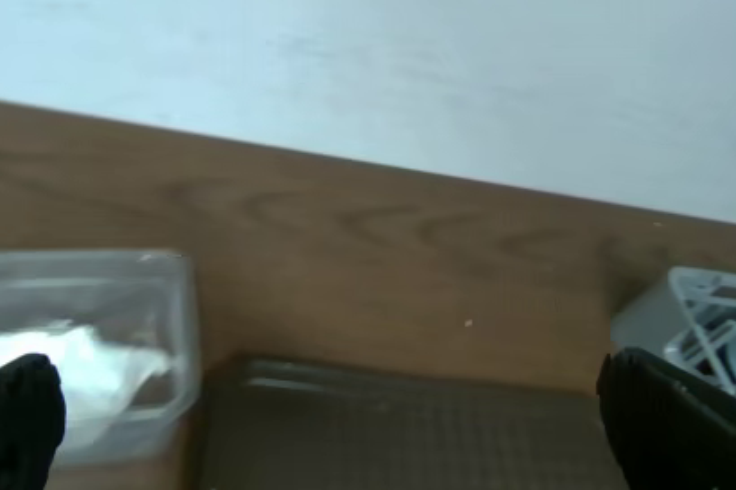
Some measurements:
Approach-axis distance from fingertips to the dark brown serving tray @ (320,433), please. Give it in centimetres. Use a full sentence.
The forward distance from the fingertips along the gripper's pointing direction to the dark brown serving tray is 27.0 centimetres.
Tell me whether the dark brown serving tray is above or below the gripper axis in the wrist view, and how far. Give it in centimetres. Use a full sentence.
On the wrist cam picture, the dark brown serving tray is away from where the fingers aim, vertically, by 33.3 centimetres down.
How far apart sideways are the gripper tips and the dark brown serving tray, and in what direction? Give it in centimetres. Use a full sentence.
The left-right offset of the dark brown serving tray with respect to the end effector is 0.6 centimetres to the left.
